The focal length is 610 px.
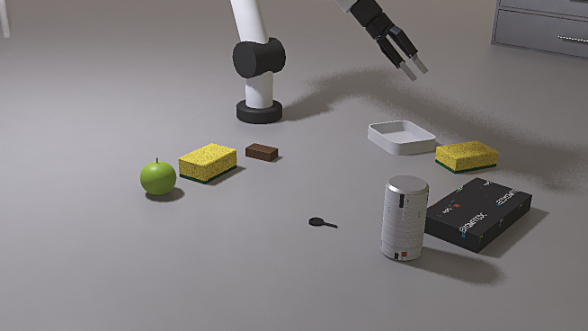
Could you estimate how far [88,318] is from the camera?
80.8cm

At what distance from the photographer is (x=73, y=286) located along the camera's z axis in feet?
2.87

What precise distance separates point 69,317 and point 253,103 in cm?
82.3

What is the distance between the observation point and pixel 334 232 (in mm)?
1024

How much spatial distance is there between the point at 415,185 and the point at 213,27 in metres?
1.99

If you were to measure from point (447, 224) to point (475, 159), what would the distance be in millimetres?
327

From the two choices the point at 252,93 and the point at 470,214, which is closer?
the point at 470,214

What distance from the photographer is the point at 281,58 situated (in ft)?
4.95

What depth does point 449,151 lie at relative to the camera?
50.45 inches

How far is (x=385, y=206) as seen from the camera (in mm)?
931

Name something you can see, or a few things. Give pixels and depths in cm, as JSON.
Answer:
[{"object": "tray", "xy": [401, 135], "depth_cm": 146.5}, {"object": "box", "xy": [476, 214], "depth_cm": 102.0}, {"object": "block", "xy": [262, 152], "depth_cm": 130.3}, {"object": "sponge", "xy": [466, 156], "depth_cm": 125.6}]

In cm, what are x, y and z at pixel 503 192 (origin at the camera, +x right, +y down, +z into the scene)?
(38.7, 5.1, 110.1)

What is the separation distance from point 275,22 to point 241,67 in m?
1.46

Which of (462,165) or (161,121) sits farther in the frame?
(161,121)

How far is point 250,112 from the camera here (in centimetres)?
151.5

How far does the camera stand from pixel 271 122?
1.53 meters

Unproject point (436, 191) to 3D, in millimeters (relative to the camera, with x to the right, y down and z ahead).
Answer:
(281, 51, 1182)
